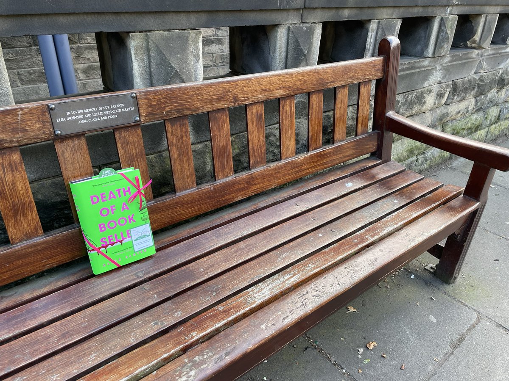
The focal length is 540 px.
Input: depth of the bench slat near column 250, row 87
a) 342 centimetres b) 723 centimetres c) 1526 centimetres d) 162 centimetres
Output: d)
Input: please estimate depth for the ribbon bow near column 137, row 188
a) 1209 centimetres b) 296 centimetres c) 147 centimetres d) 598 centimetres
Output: c)
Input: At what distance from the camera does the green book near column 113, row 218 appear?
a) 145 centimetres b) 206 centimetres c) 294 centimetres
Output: a)
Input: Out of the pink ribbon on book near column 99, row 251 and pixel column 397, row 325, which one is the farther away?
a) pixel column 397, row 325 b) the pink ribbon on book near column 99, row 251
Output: a)
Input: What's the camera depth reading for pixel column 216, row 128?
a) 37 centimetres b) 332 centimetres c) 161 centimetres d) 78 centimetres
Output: c)
